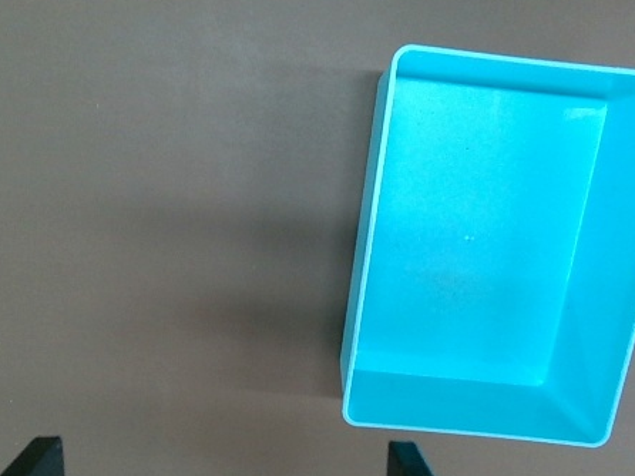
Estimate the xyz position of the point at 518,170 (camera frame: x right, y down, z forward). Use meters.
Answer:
(0.195, -0.066, 0.557)

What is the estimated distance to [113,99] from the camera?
51.3 cm

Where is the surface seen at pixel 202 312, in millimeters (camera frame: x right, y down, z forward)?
(-118, 77, 558)

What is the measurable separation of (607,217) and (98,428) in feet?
1.815

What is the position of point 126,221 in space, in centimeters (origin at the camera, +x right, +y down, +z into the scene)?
(-19.1, -1.6, 53.5)

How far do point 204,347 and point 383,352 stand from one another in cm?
18.7

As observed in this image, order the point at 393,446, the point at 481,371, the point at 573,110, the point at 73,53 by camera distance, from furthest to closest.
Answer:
the point at 481,371 > the point at 573,110 > the point at 73,53 > the point at 393,446

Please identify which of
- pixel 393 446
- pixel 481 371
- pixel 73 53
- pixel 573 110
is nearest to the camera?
pixel 393 446

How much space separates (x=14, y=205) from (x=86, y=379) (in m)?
0.194

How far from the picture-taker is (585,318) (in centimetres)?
54.8

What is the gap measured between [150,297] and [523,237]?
1.249ft

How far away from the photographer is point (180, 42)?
20.09 inches

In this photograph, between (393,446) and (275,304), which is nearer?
(393,446)

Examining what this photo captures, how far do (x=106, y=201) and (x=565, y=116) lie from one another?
1.487 ft

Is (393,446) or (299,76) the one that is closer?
(393,446)

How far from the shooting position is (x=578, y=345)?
0.553 metres

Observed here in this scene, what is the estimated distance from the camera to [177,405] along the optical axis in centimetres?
57.3

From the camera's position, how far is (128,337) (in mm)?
555

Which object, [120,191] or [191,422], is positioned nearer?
[120,191]

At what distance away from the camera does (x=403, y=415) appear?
0.504 m

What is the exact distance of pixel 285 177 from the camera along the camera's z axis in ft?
1.774

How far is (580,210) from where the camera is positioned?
570mm

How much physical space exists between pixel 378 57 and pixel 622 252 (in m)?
0.281
